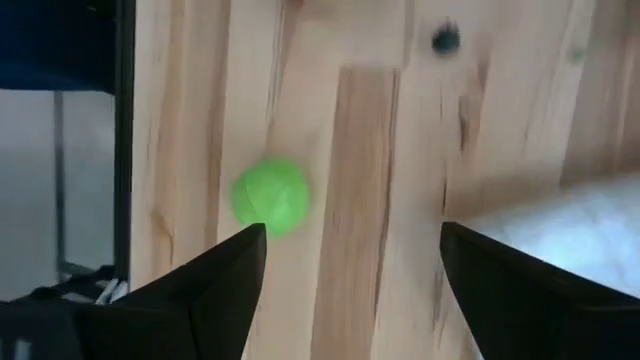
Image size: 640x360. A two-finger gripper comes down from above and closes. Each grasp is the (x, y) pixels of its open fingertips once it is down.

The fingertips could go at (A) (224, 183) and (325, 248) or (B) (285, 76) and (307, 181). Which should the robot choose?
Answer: A

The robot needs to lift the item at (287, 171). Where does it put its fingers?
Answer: [[268, 147], [296, 246]]

